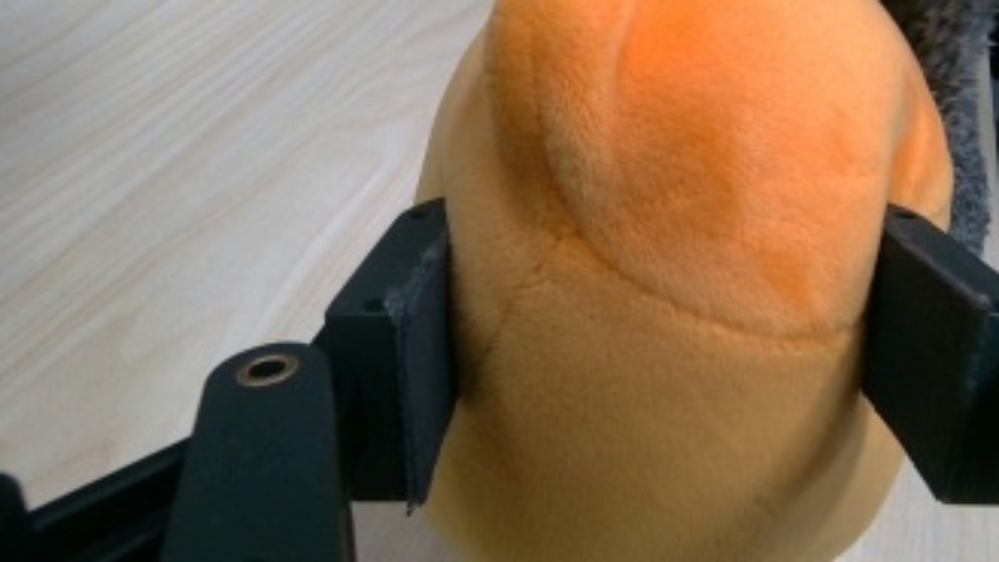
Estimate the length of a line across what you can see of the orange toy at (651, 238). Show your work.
True span ≈ 5.4 cm
Endpoints: (450, 238), (879, 238)
Span in the image = 879 - 450 = 429 px
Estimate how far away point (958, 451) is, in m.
0.071
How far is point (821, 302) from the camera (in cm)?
7.6
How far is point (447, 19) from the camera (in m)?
0.294
